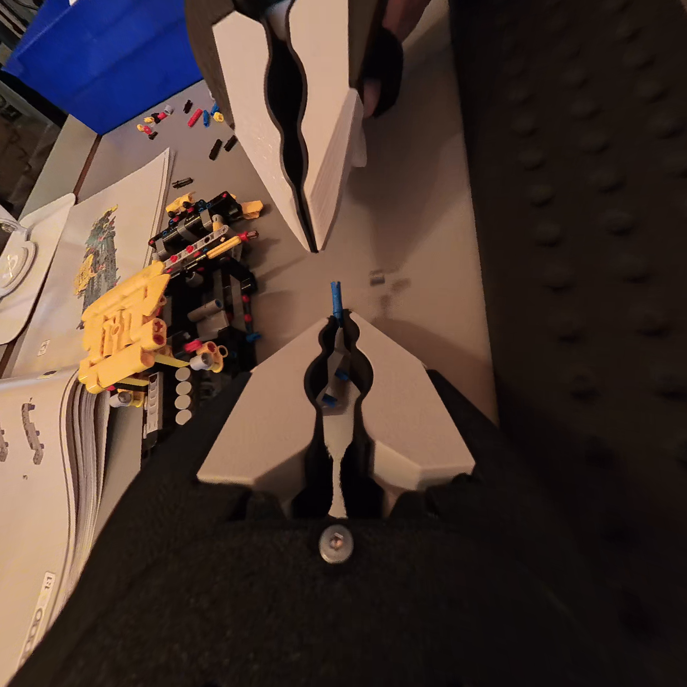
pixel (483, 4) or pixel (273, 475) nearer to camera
Pixel (273, 475)
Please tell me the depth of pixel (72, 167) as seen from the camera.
About 452 mm
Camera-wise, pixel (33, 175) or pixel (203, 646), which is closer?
Pixel (203, 646)
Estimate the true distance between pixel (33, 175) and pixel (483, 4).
About 3752 mm
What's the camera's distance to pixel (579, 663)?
About 38 mm
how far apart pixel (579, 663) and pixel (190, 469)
About 72 mm
